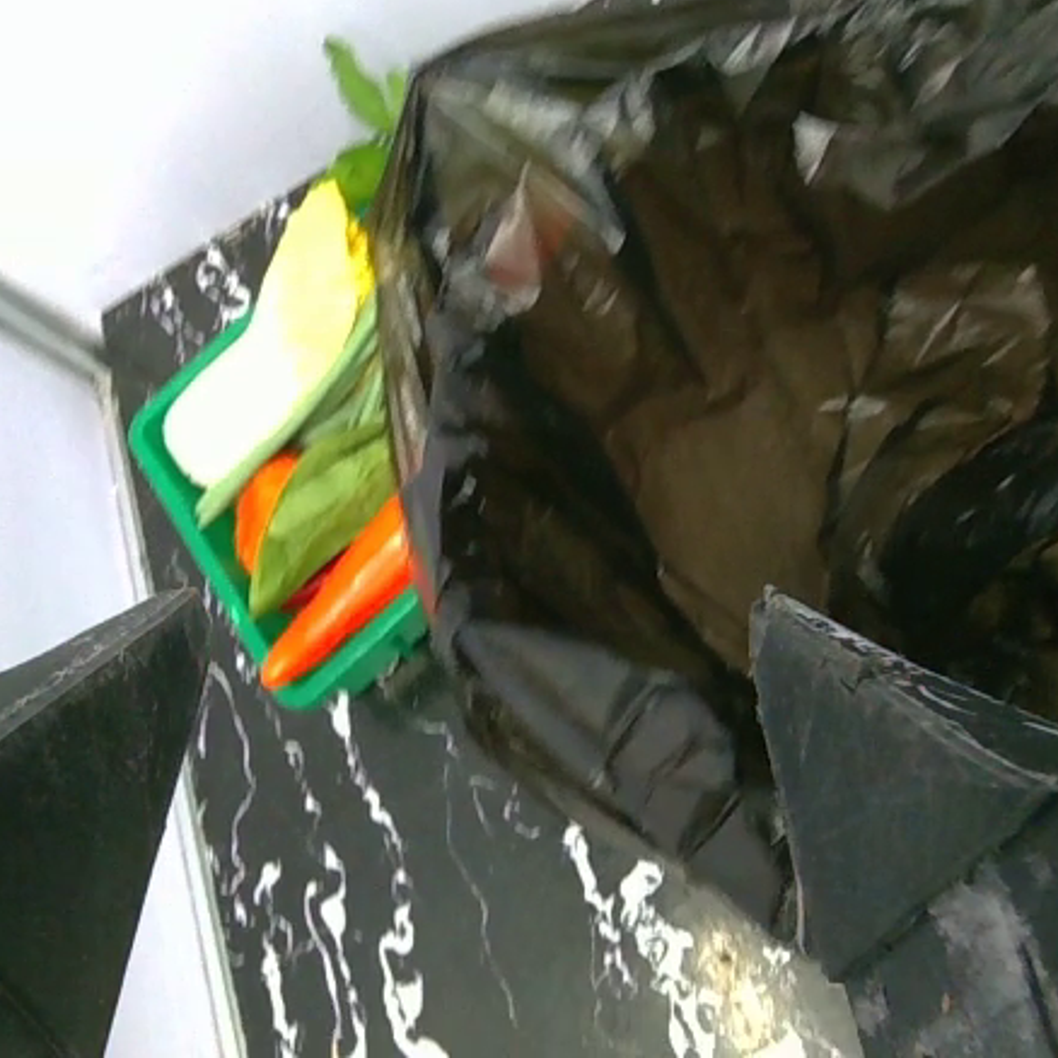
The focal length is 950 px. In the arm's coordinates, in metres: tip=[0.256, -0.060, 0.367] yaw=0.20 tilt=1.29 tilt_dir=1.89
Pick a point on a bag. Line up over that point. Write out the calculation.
Bag: pixel (793, 334)
Going straight down, the gripper lands at: (549, 658)
Error right in the picture ≈ 0.048 m
Error up in the picture ≈ 0.148 m
Picture right, in the arm's axes = (cos(yaw), sin(yaw)) = (cos(0.20), sin(0.20)) = (0.980, 0.199)
Picture up, in the arm's axes = (-sin(yaw), cos(yaw)) = (-0.199, 0.980)
Move = error right × picture right + error up × picture up = 0.048 × (0.980, 0.199) + 0.148 × (-0.199, 0.980) = (0.018, 0.155) m
New position = tip + move = (0.256, -0.060) + (0.018, 0.155) = (0.274, 0.095) m
Distance to move = √(0.018² + 0.155²) = 0.156 m
Lined up to begin with (within 0.02 m)? 0.156 ≥ 0.02, so no
